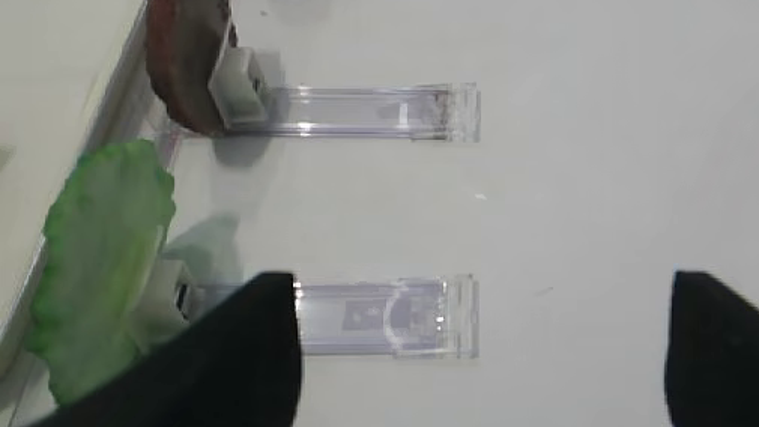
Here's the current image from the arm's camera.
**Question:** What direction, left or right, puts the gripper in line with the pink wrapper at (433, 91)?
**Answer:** I'd need a view that shows the pink wrapper, and this one doesn't.

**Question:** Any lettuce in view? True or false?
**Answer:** true

